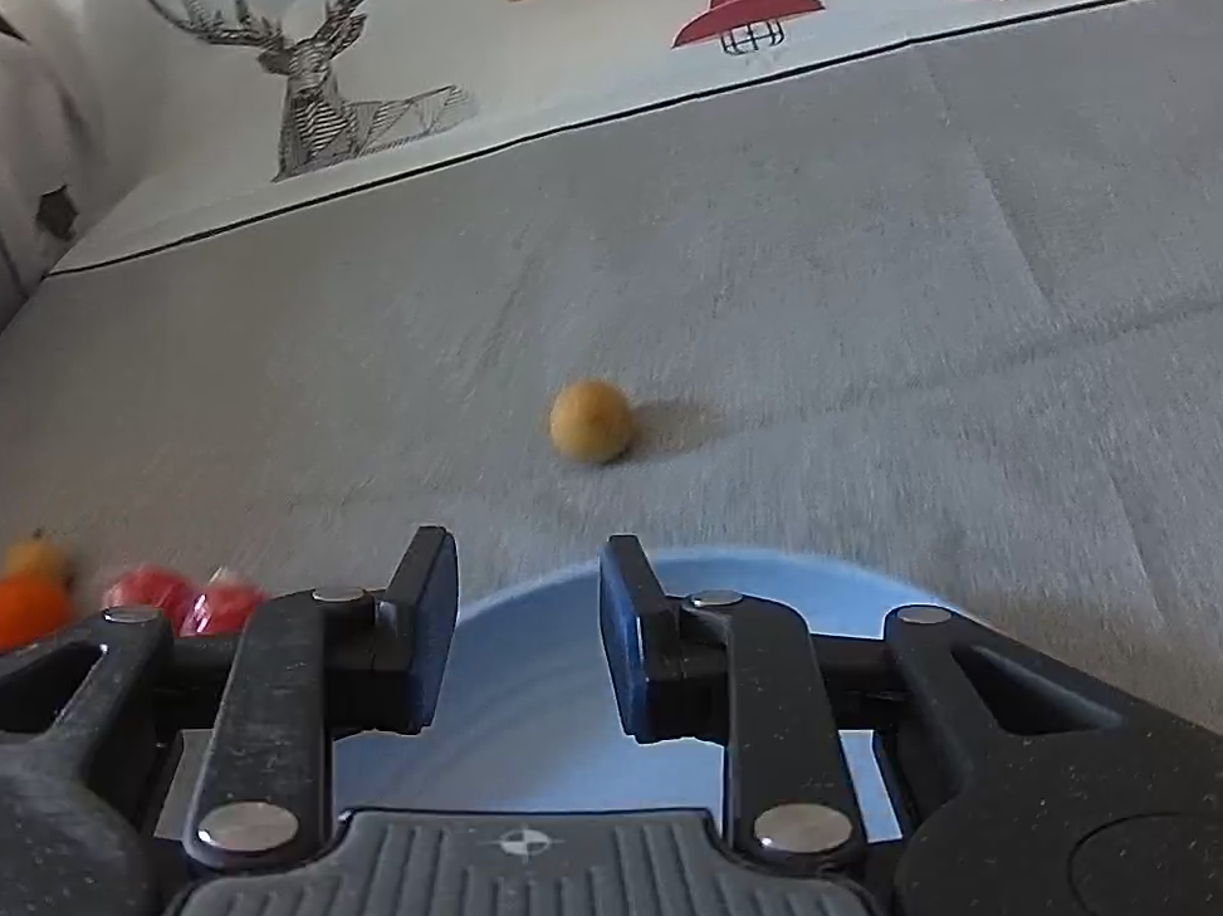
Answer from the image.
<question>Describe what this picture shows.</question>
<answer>A black gripper is held over a blue dish on a grey cloth, with a small round tan object beyond it, some red and orange items to the left, and a deer print on the white fabric behind.</answer>
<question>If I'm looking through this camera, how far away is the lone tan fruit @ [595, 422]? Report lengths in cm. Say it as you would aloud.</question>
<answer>Twenty-eight centimetres</answer>
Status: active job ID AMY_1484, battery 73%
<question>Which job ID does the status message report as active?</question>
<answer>AMY_1484</answer>
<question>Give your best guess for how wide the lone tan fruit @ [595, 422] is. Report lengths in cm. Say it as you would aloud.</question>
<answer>Three centimetres</answer>
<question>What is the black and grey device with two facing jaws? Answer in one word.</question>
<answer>gripper</answer>
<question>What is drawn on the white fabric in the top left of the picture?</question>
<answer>an antlered deer</answer>
